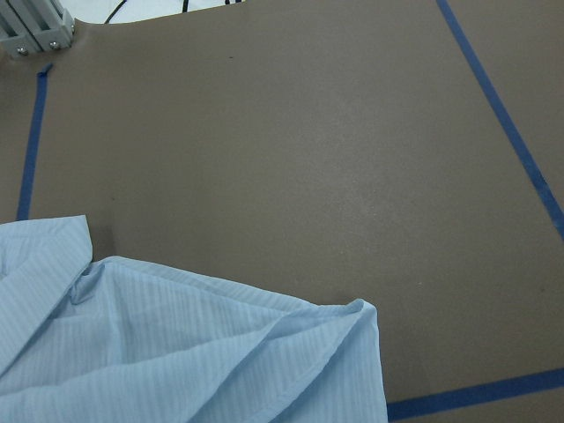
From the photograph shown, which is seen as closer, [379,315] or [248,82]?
[379,315]

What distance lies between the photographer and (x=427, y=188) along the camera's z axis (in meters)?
0.311

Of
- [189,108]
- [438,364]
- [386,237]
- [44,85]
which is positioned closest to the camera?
[438,364]

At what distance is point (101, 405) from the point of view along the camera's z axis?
25.2cm

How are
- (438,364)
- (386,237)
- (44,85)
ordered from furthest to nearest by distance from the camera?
(44,85), (386,237), (438,364)

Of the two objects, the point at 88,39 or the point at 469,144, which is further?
the point at 88,39

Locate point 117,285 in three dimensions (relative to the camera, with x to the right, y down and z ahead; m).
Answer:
(-0.118, 0.054, 0.292)

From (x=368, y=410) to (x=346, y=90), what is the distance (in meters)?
0.257

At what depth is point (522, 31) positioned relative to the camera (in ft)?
1.246

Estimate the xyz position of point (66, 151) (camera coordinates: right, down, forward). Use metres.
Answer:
(-0.189, -0.052, 0.356)

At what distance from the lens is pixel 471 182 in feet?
1.018

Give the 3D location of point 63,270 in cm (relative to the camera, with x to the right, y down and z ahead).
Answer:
(-16.1, 4.4, 30.0)

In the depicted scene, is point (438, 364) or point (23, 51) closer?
point (438, 364)

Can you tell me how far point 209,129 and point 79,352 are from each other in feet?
0.651

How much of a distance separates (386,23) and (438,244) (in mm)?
235

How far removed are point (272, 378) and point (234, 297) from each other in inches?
2.34

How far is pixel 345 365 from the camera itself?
24.4 centimetres

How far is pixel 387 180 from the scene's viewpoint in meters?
0.317

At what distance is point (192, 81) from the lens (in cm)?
38.4

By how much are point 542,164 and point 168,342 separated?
30.4 centimetres

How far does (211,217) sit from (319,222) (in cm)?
8.3

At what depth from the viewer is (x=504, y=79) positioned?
355 millimetres

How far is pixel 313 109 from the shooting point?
0.356 m
